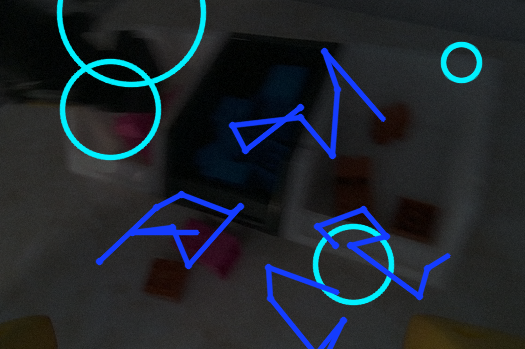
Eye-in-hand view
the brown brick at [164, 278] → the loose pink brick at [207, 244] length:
0.047 metres.
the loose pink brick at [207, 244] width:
0.034 metres.
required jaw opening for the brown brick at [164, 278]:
0.033 metres.
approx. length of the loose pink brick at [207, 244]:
0.058 metres.
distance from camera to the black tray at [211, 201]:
0.324 metres.
